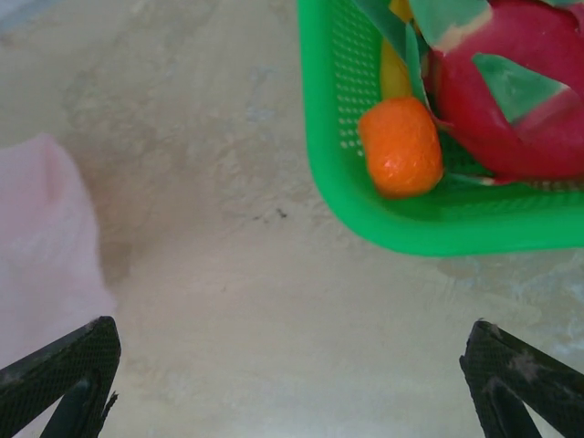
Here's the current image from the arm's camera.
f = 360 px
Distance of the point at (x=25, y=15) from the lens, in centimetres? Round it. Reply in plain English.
51 centimetres.
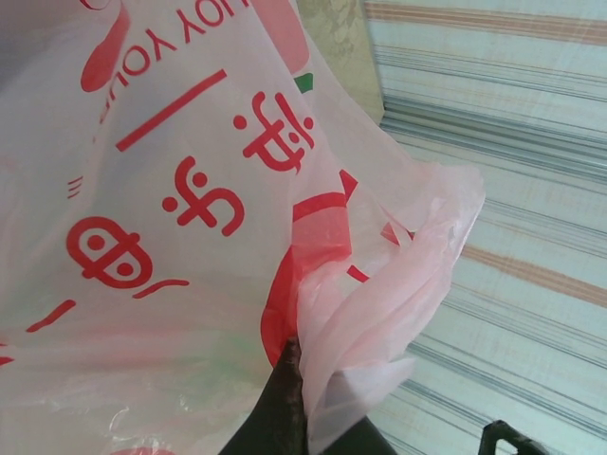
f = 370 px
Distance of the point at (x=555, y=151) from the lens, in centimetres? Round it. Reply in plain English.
74 centimetres.
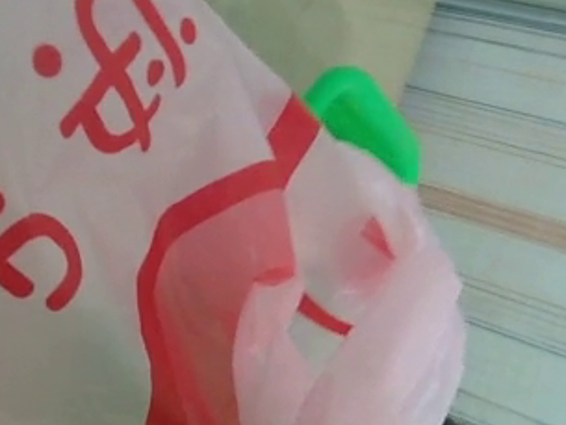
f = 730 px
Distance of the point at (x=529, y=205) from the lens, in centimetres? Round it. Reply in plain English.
80 centimetres.
